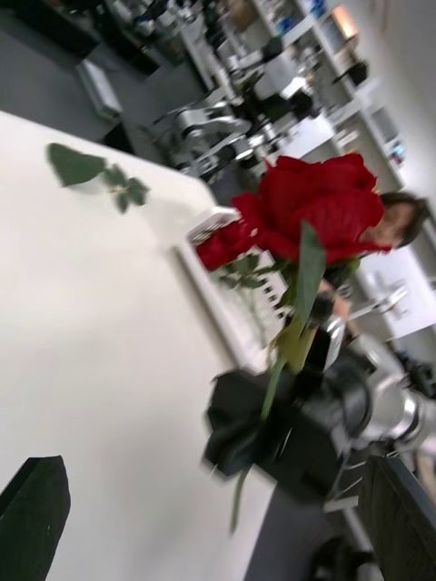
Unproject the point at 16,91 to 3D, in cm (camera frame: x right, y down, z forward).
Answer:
(-105.5, -106.0, 186.6)

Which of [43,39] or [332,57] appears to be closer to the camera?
[43,39]

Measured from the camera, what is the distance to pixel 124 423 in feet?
1.39

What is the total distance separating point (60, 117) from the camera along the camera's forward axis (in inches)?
82.30

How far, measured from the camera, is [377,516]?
0.325 ft

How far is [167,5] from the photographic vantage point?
10.633 feet

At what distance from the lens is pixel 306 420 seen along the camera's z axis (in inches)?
10.00

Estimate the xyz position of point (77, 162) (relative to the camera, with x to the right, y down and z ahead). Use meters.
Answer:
(-0.219, -0.203, 0.560)

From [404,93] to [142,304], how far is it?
19.523ft

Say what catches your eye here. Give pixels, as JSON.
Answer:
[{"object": "rose", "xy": [318, 203]}]

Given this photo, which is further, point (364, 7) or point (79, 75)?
point (364, 7)

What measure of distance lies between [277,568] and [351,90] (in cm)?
584.2

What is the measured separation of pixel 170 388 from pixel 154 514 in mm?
169

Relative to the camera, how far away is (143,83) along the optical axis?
3.70 m

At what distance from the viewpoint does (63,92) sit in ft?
7.40

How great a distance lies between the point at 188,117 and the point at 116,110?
2.557 feet

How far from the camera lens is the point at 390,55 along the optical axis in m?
4.99

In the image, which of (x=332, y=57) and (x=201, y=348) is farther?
(x=332, y=57)
